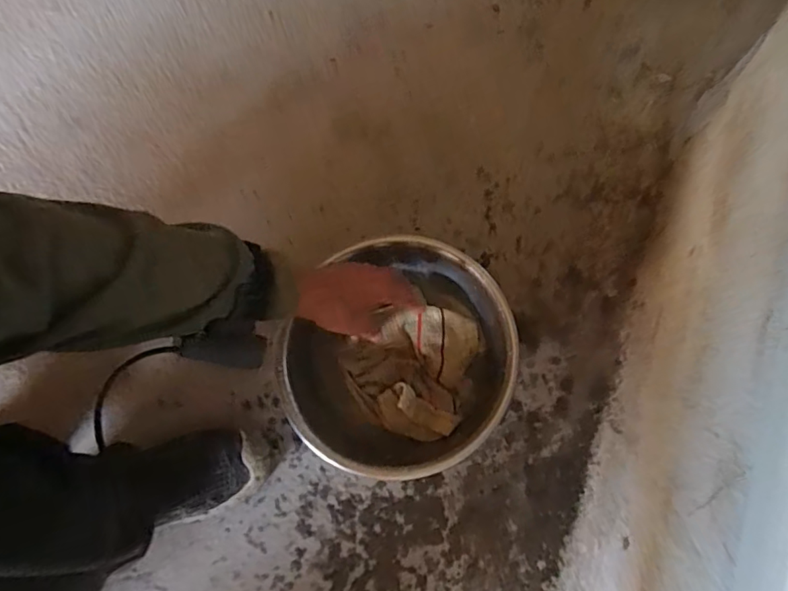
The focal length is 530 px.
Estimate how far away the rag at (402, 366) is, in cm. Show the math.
Opposite edges: (340, 352), (481, 352)
Real size ≈ 17.4 cm
Size in pixels = 481 - 340 = 141 px
Distance from the camera = focal length × real size / size in pixels = 530 × 17.4 / 141 = 65.4 cm
